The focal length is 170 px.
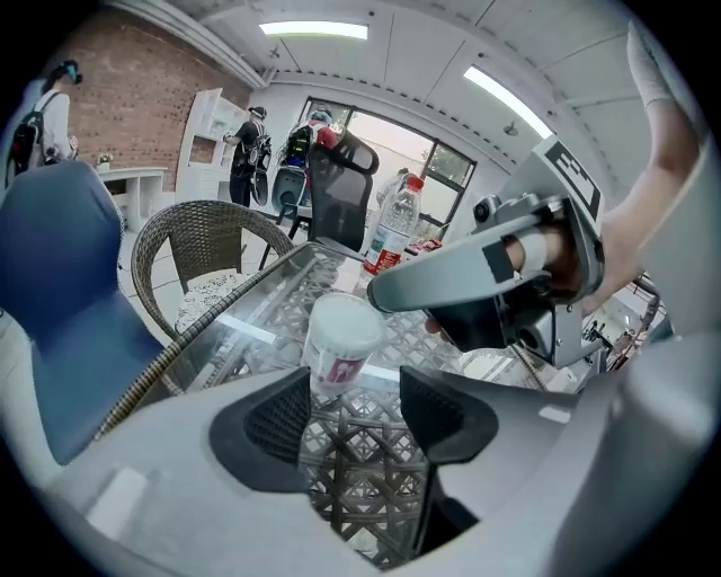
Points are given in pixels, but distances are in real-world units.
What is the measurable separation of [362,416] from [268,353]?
11.9 cm

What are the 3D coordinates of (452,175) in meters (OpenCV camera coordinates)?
(1.904, -2.244, 2.887)

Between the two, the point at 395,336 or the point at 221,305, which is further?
the point at 395,336

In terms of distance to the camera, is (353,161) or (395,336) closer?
(395,336)

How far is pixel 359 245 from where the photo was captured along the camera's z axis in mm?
1112

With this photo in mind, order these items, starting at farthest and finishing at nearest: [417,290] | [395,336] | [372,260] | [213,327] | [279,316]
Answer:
[372,260] > [395,336] > [279,316] > [213,327] > [417,290]

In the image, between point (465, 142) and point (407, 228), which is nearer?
point (407, 228)

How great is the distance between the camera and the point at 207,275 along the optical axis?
518 millimetres

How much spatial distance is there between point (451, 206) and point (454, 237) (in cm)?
74.4

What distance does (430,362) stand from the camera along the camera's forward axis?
0.248 metres

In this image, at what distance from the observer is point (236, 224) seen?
0.564 meters

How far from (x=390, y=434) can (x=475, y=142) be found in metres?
4.113

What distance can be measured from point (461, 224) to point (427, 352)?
11.067 ft

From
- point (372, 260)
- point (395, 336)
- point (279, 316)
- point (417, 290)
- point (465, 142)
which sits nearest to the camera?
point (417, 290)

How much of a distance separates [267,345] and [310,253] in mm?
283

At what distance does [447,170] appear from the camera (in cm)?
285.6

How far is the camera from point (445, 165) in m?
2.806

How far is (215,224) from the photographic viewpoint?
0.498m

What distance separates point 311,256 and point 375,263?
0.566 feet

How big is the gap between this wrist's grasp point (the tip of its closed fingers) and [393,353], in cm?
14.2

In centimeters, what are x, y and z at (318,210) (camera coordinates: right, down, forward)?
(-19.8, -35.1, 75.6)

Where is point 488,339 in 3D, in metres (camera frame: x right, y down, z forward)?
(0.101, 0.044, 0.111)

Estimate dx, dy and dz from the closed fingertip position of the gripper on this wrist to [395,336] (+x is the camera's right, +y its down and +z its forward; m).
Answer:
(0.052, 0.034, 0.160)

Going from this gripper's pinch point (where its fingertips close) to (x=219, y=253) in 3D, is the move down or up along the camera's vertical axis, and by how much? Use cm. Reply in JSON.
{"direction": "up", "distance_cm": 17.3}

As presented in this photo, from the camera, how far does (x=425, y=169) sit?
2.863 m

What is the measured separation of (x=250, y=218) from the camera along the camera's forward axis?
59.5 centimetres

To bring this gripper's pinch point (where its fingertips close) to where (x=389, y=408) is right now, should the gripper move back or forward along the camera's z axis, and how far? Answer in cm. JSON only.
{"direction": "forward", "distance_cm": 5.2}
